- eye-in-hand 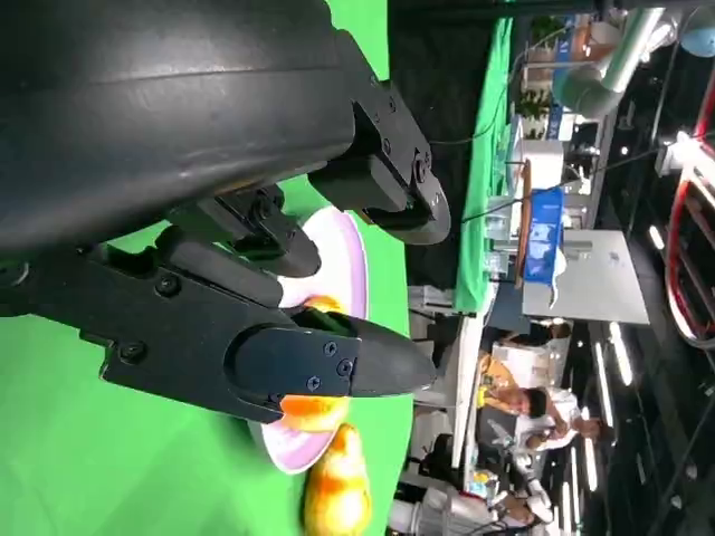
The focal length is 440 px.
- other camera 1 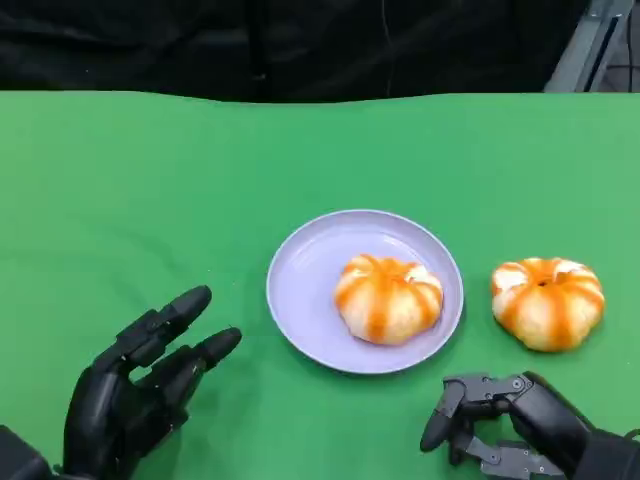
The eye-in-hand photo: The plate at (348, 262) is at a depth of 0.401 m.
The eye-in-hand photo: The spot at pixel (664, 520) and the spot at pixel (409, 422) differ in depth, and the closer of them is the spot at pixel (409, 422).
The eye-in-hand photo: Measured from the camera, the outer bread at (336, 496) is 0.370 m away.
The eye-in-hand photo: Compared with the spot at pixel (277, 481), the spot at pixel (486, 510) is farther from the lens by 2.171 m.
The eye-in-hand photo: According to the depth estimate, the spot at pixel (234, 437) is 0.271 m from the camera.
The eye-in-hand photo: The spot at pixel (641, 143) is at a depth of 5.604 m.
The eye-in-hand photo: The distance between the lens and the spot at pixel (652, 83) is 5.385 m.
